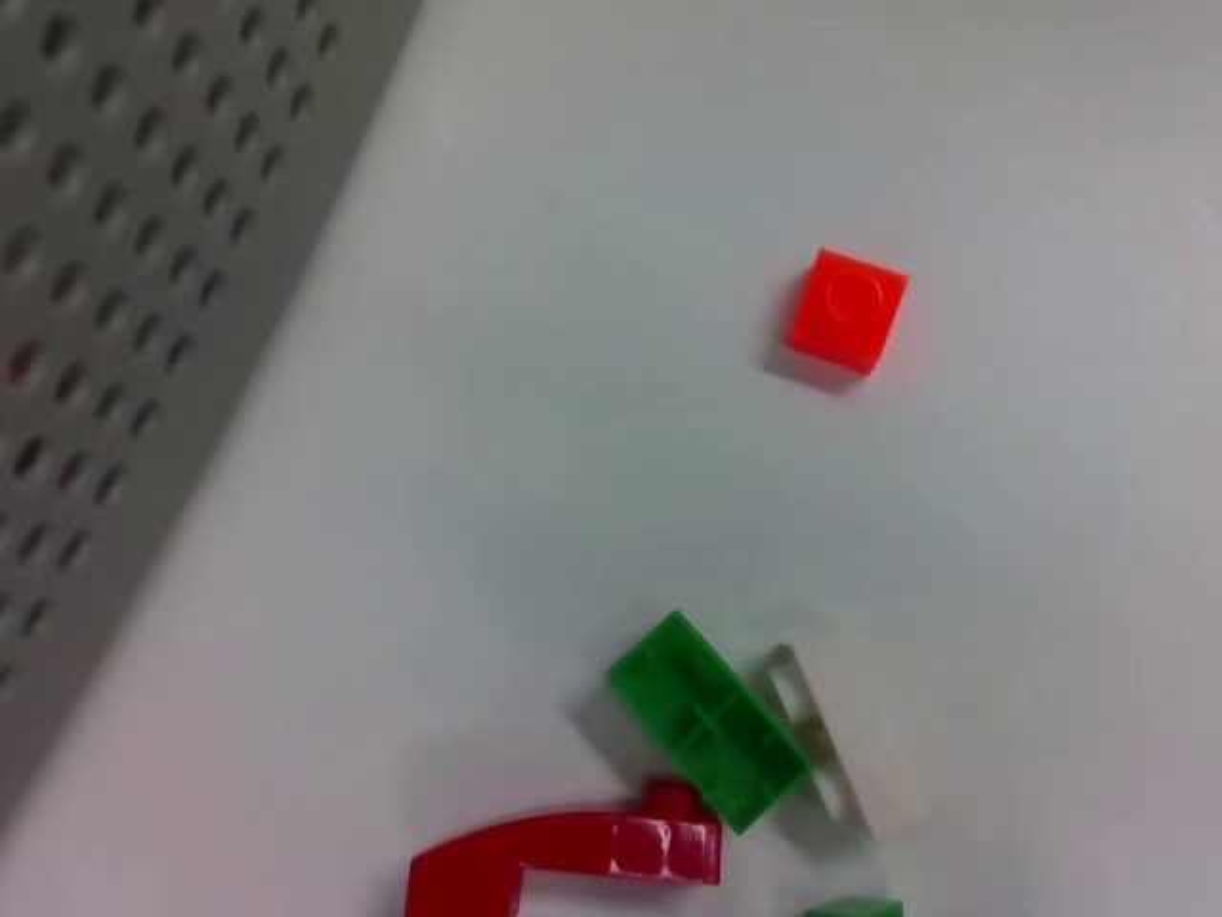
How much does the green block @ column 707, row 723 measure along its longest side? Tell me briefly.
3.2 centimetres or so.
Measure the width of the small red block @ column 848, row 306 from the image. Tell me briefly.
I'd put it at 1.6 centimetres.
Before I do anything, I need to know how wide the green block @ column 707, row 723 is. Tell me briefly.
Around 1.7 centimetres, I'd say.
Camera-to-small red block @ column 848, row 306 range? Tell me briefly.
Estimated at 19.2 centimetres.
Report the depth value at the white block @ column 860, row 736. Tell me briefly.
I'd estimate 17.7 centimetres.
